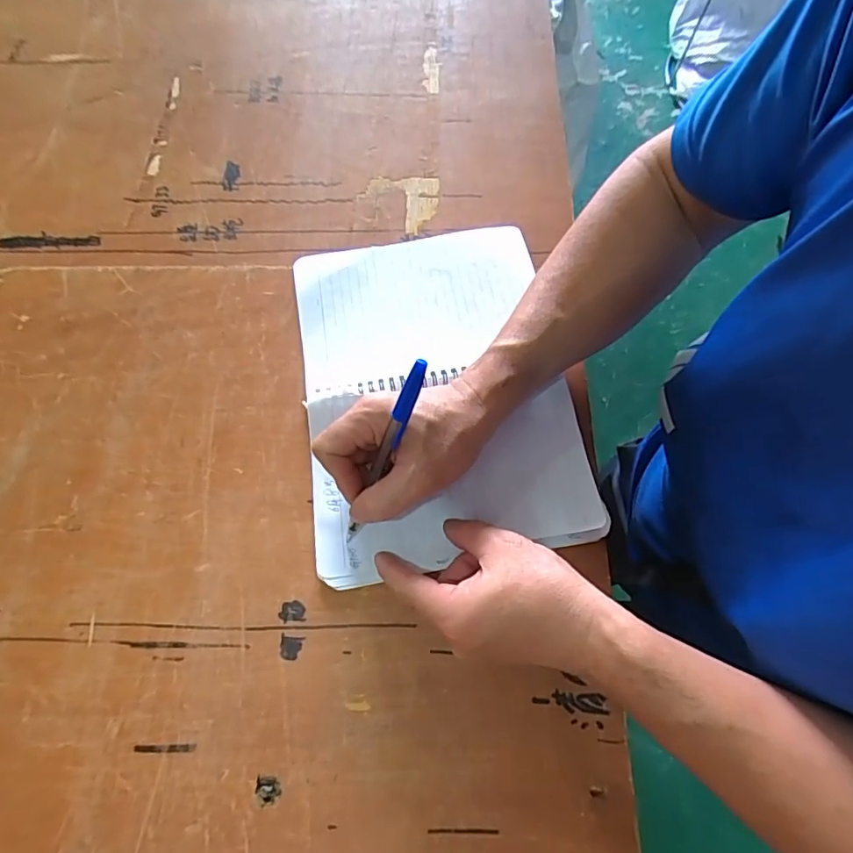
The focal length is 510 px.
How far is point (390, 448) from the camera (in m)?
0.326
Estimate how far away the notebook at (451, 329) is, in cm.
40.7
